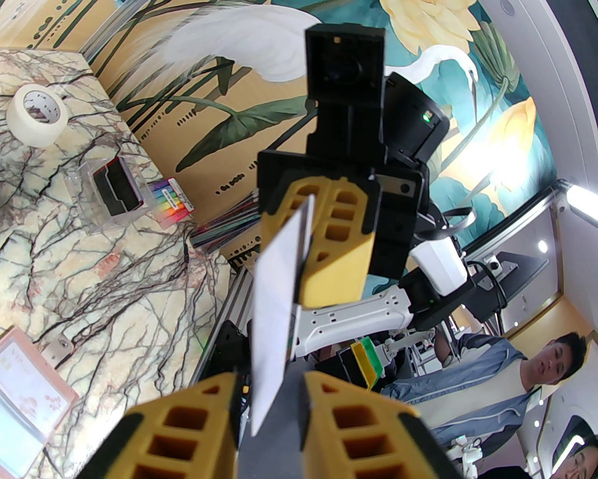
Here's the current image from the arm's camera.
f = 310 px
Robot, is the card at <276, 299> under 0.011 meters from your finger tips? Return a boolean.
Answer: False
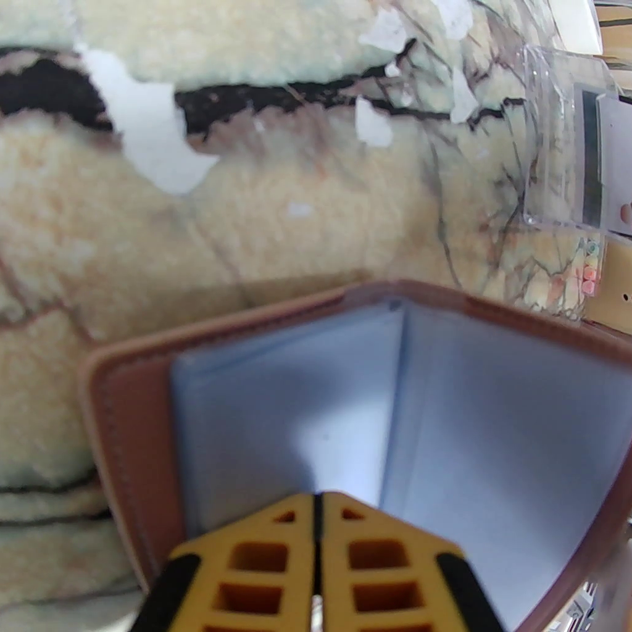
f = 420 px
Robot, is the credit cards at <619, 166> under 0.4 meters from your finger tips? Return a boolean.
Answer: True
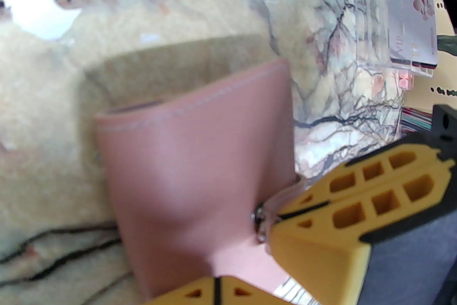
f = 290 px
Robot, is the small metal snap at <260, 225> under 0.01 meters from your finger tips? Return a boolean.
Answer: False
